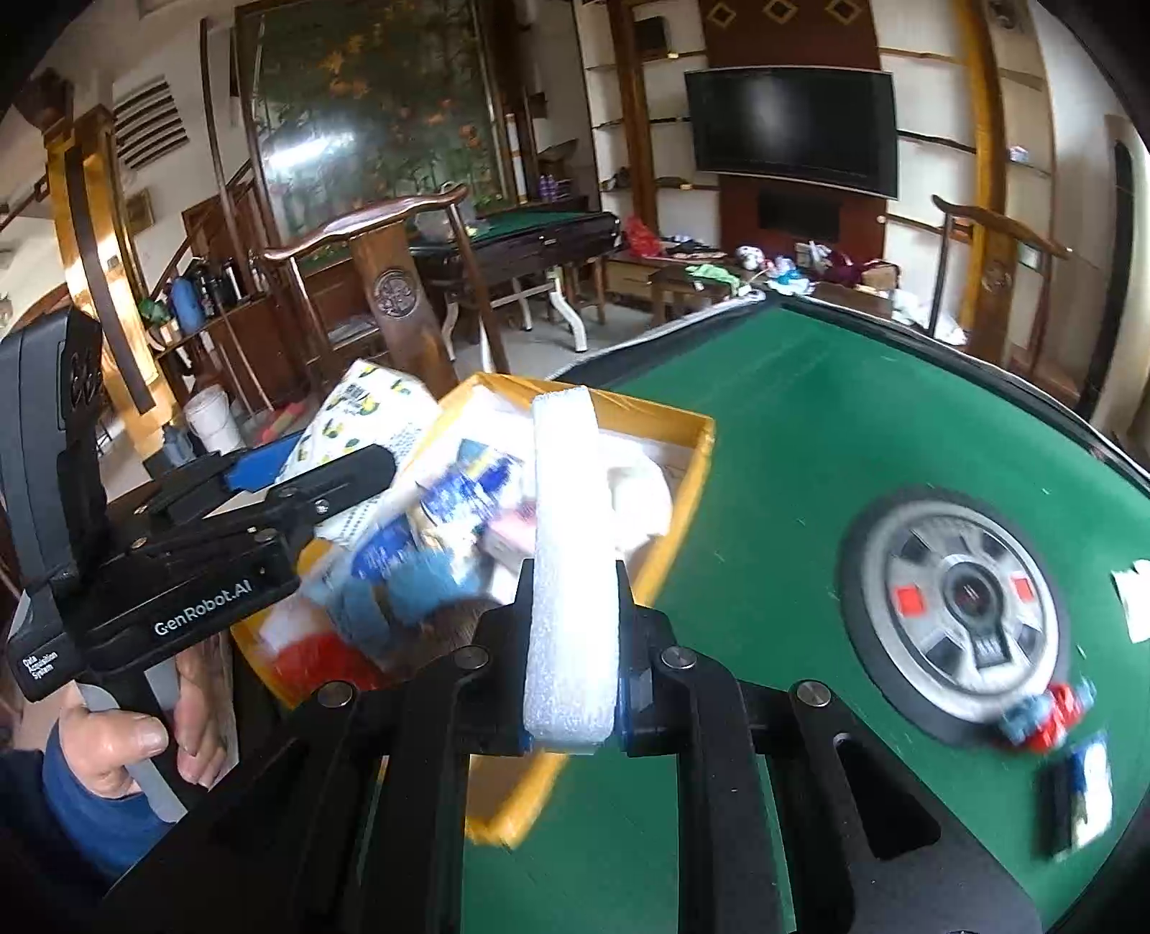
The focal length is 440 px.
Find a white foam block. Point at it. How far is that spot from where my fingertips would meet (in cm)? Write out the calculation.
Where the fingertips would meet: pixel (572, 592), depth ≈ 12.9 cm
White foam block: pixel (573, 657), depth ≈ 7.7 cm
Forward = object depth - fingertip depth = 7.7 - 12.9 = -5.2 cm
Right of the fingertips ≈ 0.0 cm
Down from the fingertips ≈ -0.2 cm
Total distance = √(forward² + right² + down²) = √((-5.2)² + 0.0² + (-0.2)²) = 5.2 cm
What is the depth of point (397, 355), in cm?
81.1
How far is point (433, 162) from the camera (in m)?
2.53
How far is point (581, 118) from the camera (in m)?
2.59
